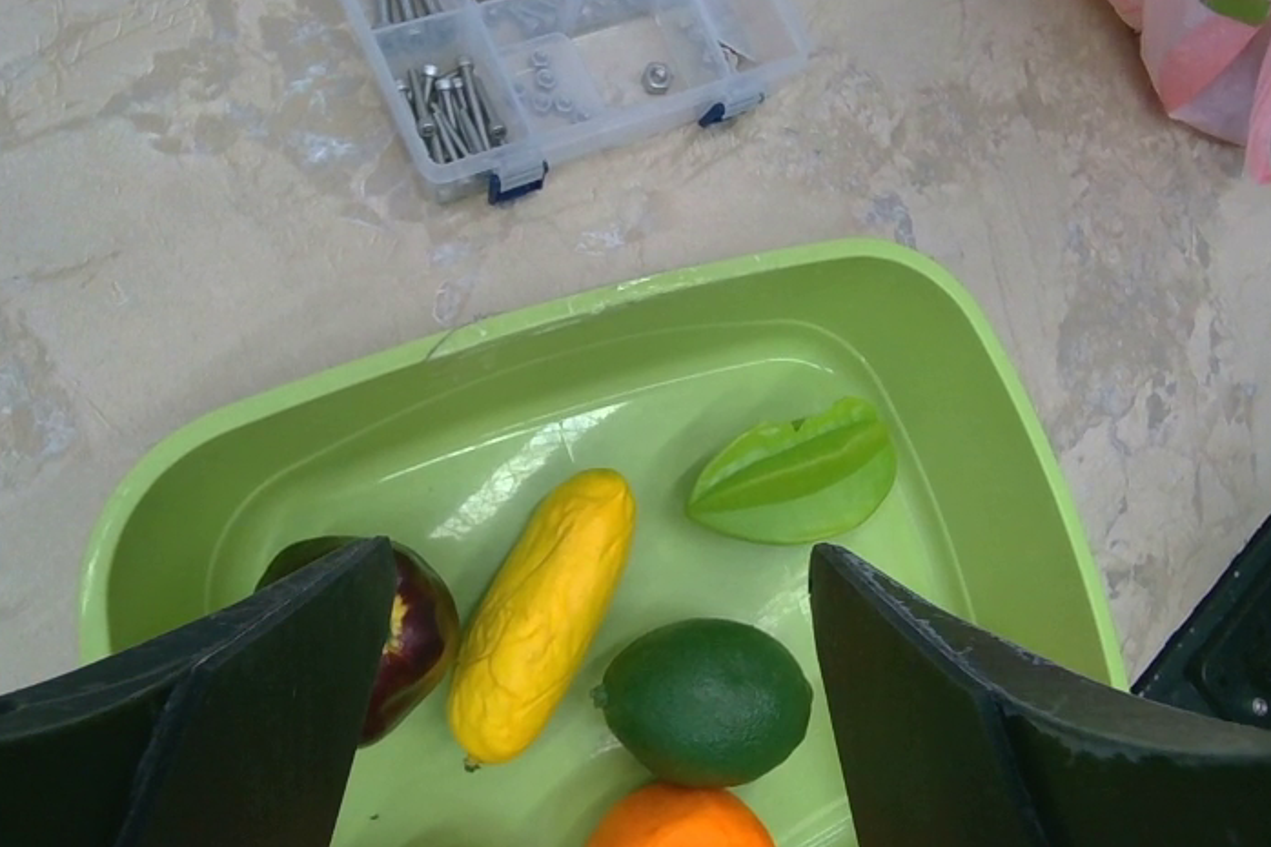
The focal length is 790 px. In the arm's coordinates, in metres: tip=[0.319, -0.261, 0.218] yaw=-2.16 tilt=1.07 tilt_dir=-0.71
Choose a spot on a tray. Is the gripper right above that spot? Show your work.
Tray: at (410, 447)
Going straight down, the gripper lands at: (520, 578)
Gap right in the image: about -0.046 m
Gap up in the image: about 0.054 m
Image right, in the arm's axes = (cos(yaw), sin(yaw)) = (cos(-2.16), sin(-2.16)) = (-0.556, -0.831)
Image up, in the arm's axes = (-sin(yaw), cos(yaw)) = (0.831, -0.556)
Move = gap right * image right + gap up * image up = -0.046 * (-0.556, -0.831) + 0.054 * (0.831, -0.556) = (0.070, 0.008) m
Goal = tip + move = (0.319, -0.261) + (0.070, 0.008) = (0.389, -0.253) m
Length of the move = sqrt(0.070^2 + 0.008^2) = 0.070 m
Lined up (within 0.02 m)? 0.070 >= 0.02, so no
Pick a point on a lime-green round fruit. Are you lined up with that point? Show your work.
Lime-green round fruit: at (700, 696)
Going straight down, the gripper lands at: (520, 578)
Gap right in the image: about 0.066 m
Gap up in the image: about -0.043 m
Image right, in the arm's axes = (cos(yaw), sin(yaw)) = (cos(-2.16), sin(-2.16)) = (-0.556, -0.831)
Image up, in the arm's axes = (-sin(yaw), cos(yaw)) = (0.831, -0.556)
Move = gap right * image right + gap up * image up = 0.066 * (-0.556, -0.831) + (-0.043) * (0.831, -0.556) = (-0.072, -0.031) m
Goal = tip + move = (0.319, -0.261) + (-0.072, -0.031) = (0.247, -0.292) m
Length of the move = sqrt((-0.072)^2 + (-0.031)^2) = 0.078 m
Lined up (within 0.02 m)? 0.078 >= 0.02, so no
